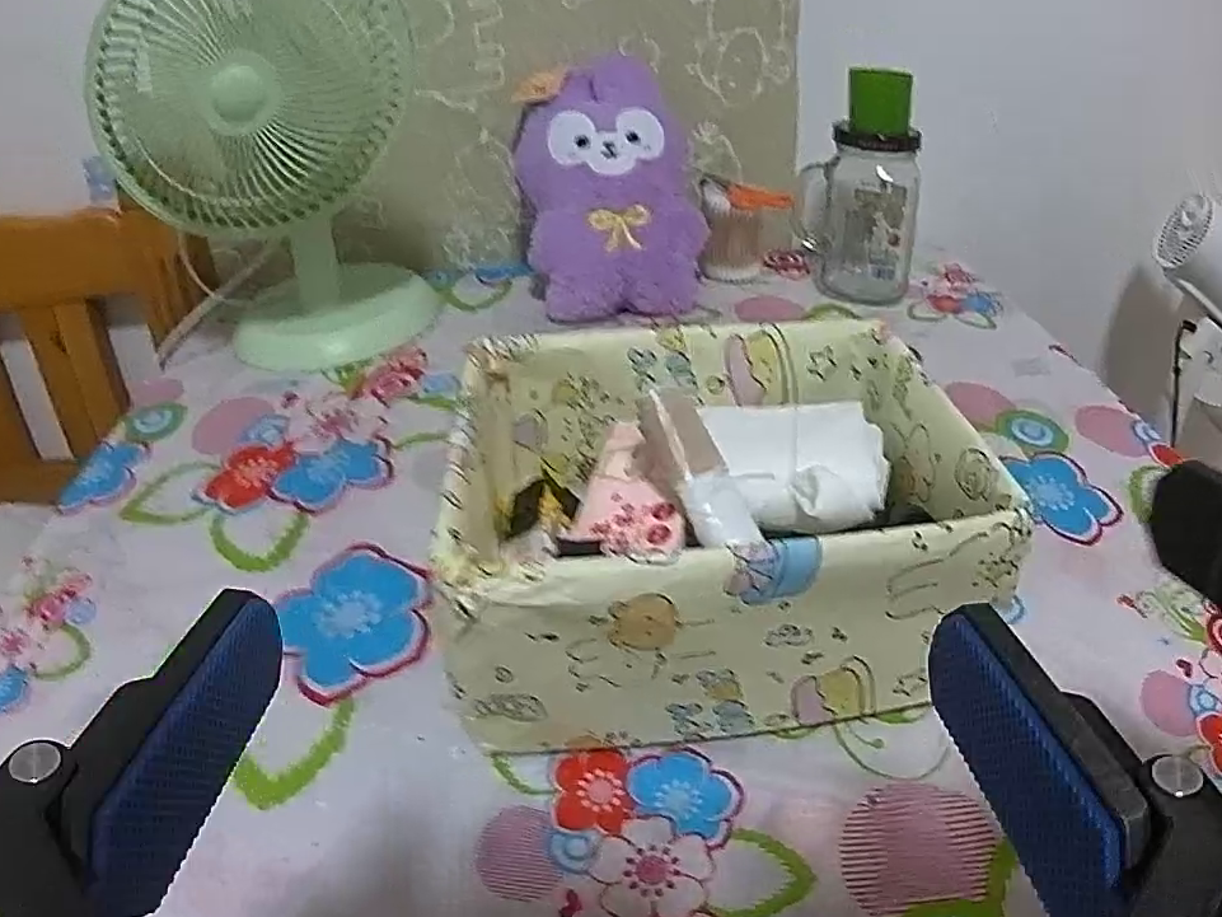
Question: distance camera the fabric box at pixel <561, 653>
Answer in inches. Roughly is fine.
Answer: 9 in

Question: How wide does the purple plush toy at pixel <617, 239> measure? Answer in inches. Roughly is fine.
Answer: 5 in

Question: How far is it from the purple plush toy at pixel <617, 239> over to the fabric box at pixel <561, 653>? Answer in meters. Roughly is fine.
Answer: 0.39 m

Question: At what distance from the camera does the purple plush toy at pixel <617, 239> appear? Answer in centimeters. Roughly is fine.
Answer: 57 cm

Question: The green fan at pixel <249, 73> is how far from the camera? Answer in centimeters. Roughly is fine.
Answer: 40 cm

